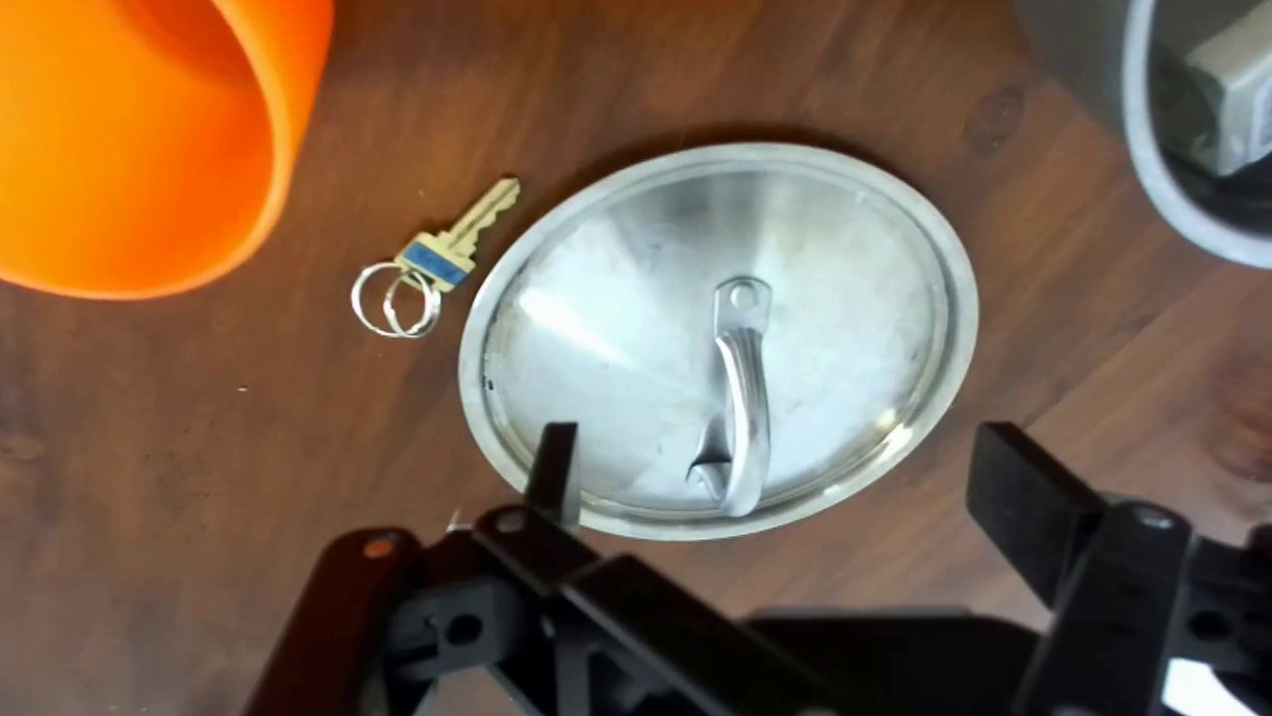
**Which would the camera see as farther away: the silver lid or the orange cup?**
The silver lid

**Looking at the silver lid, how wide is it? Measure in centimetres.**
18.7 cm

